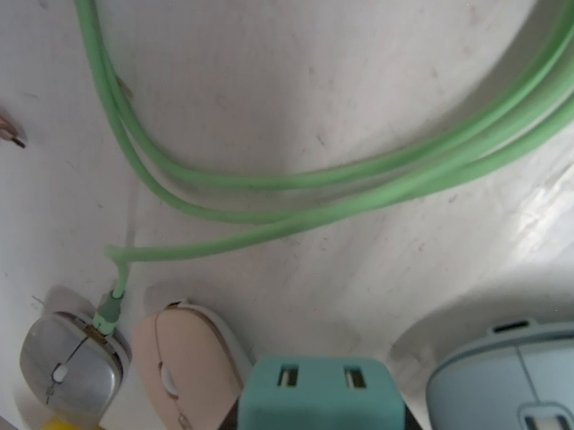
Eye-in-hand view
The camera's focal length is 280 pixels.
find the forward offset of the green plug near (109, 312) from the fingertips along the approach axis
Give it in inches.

The approach depth from the fingertips to the green plug near (109, 312) is about 2.0 inches.

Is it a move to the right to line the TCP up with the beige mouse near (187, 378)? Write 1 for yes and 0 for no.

0

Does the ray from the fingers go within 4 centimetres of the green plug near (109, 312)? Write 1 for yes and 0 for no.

0

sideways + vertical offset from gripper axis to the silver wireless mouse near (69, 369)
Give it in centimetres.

The in-plane displacement from the gripper axis to the silver wireless mouse near (69, 369) amounts to 13.1 centimetres left and 3.5 centimetres down.

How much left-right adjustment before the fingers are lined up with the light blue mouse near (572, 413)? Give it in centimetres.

Centering the tool tip on the light blue mouse near (572, 413) calls for a sideways translation of 5.5 centimetres right.

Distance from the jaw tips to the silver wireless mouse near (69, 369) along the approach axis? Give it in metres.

The forward offset of the silver wireless mouse near (69, 369) from the gripper's fingertips along the approach axis is 0.043 metres.

